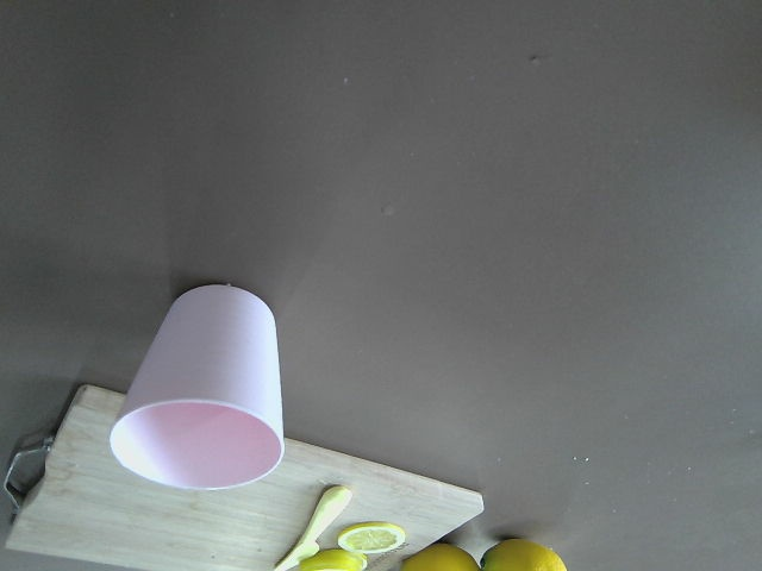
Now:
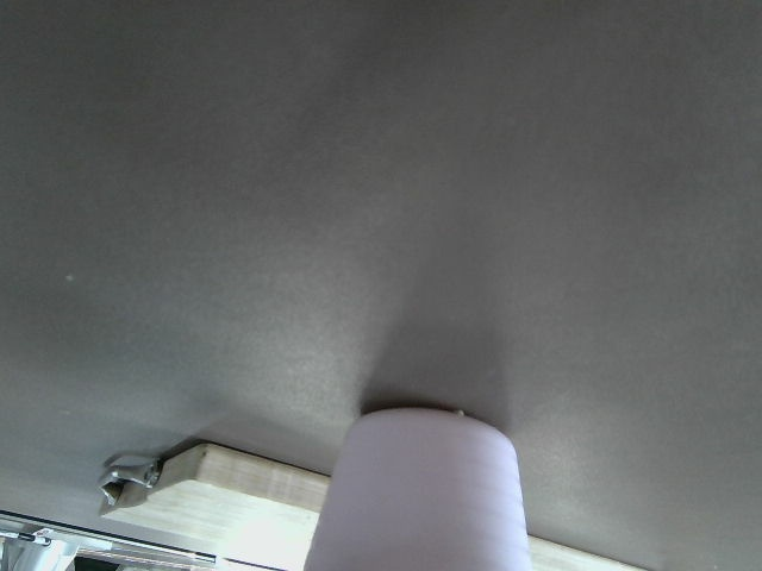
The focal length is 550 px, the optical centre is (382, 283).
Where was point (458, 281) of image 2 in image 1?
[180, 171]
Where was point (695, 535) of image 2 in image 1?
[448, 408]
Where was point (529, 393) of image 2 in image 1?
[255, 256]
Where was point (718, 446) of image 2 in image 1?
[374, 282]
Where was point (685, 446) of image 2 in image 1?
[359, 287]
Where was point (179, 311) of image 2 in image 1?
[50, 228]
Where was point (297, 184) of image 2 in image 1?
[92, 125]
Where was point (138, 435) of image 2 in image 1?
[35, 395]
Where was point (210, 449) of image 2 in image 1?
[89, 386]
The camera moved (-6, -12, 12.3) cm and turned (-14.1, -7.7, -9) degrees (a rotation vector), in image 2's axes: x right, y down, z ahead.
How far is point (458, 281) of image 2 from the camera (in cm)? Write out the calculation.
In image 1: (180, 171)
Lens distortion: small
With the camera's turn undone = (180, 171) rotated by (14.1, 7.7, 9) degrees = (278, 0)
Disparity in y = 0 − 281 = -281 px
Pixels from centre = 0 − 283 = -283 px
Depth = (focal length × move down − pixels from centre × move ahead) / disparity = (550 × (-12) − (-283) × 12.3) / (-281) = (-6600 − (-3480.9)) / (-281) = -3119.1 / (-281) = 11.1 cm
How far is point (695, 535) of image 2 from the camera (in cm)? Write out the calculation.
In image 1: (448, 408)
Lens distortion: small
With the camera's turn undone = (448, 408) rotated by (14.1, 7.7, 9) degrees = (512, 287)
Disparity in y = 287 − 535 = -248 px
Pixels from centre = 287 − 283 = 4 px
Depth = (focal length × move down − pixels from centre × move ahead) / disparity = (550 × (-12) − 4 × 12.3) / (-248) = (-6600 − 49.2) / (-248) = -6649.2 / (-248) = 26.8 cm
